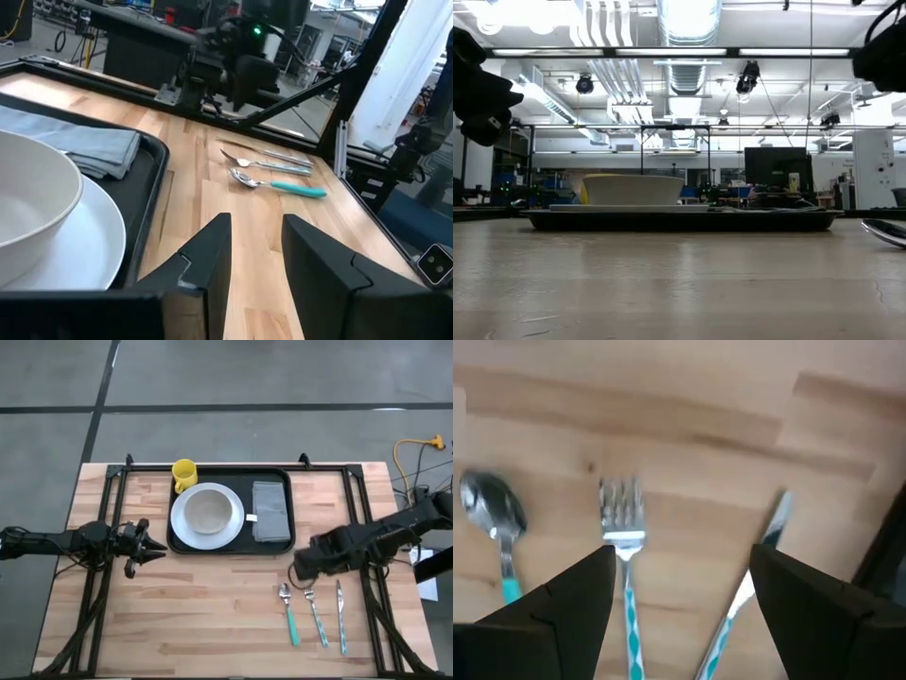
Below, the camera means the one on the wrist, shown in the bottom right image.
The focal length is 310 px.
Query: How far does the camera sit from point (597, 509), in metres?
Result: 0.203m
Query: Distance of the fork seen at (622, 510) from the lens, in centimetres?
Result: 20.4cm
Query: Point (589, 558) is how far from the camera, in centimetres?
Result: 9.0cm
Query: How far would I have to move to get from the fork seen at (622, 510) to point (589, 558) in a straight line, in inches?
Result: 4.5in
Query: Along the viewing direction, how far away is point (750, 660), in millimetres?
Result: 281mm
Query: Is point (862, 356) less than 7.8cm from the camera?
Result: No
